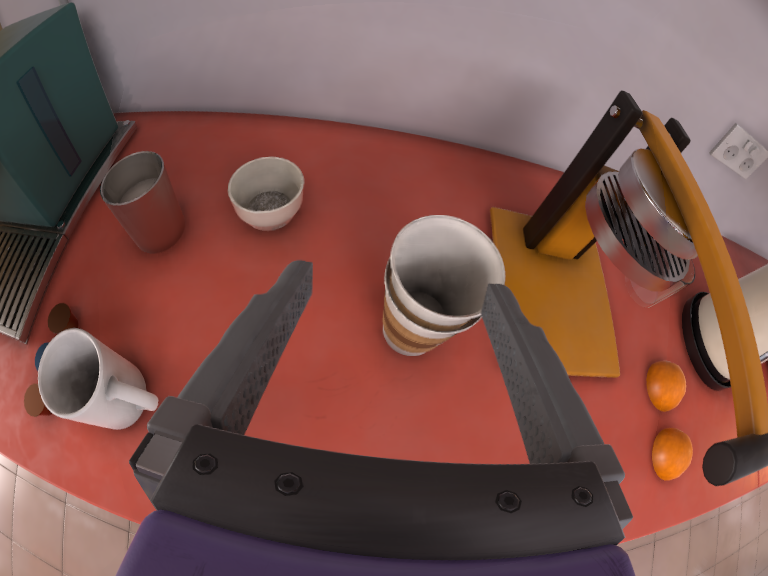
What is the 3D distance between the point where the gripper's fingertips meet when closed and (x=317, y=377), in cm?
21.8

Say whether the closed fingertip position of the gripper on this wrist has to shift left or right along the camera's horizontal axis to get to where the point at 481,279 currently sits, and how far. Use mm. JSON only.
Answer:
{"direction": "right", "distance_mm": 76}

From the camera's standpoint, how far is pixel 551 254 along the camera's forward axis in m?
0.449

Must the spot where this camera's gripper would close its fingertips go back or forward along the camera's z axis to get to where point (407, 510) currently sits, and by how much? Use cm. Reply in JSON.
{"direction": "back", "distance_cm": 11.8}

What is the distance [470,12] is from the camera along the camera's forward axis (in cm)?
35.4

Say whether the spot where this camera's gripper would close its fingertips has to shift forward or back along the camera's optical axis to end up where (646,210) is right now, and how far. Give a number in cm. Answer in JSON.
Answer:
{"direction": "forward", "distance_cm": 6.4}

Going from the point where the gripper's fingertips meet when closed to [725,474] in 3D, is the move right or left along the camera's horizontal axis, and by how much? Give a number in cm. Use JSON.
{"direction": "right", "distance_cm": 17.6}

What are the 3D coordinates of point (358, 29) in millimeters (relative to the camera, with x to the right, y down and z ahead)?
(-33, -338, 392)

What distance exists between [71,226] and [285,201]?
0.318m

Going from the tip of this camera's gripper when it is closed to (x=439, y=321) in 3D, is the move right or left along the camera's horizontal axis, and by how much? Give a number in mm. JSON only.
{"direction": "right", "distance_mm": 33}

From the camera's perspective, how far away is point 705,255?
19.6cm

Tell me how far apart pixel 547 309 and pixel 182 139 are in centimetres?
58.0

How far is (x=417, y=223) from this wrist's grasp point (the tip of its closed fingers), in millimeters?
128

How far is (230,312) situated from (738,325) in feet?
1.489

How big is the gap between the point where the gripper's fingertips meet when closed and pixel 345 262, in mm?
257

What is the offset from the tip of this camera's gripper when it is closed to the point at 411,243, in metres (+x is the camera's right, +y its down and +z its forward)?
(0.016, -0.037, 0.132)

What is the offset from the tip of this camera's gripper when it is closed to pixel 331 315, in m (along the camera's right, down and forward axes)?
(-0.063, 0.029, 0.218)

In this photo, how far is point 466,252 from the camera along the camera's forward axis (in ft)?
1.008

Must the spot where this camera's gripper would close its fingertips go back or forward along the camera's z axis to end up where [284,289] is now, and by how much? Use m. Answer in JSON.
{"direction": "back", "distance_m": 0.033}

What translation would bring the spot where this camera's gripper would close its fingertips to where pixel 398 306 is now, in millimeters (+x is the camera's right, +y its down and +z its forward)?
(4, 14, 117)
